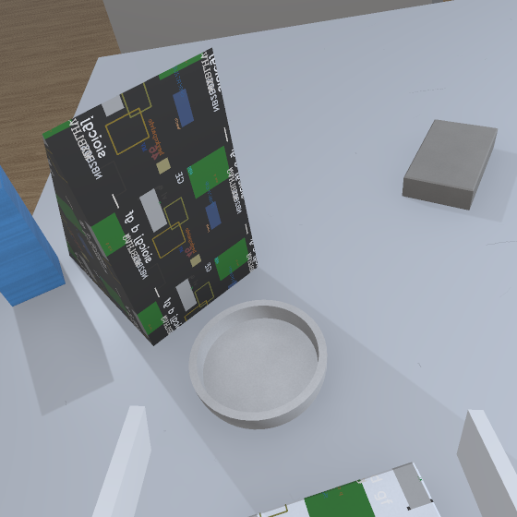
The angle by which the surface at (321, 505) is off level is 0 degrees.
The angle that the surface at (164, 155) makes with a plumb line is 0 degrees.
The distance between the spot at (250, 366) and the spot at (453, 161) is 18.4 cm.
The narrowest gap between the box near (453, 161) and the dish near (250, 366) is 11.7 cm.
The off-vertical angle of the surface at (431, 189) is 0 degrees.
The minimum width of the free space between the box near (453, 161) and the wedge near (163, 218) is 10.6 cm.
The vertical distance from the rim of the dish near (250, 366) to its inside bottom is 1.0 cm.
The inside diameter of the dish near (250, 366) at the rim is 5.9 cm.
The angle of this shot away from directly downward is 44 degrees.
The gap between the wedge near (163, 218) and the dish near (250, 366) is 1.9 cm.
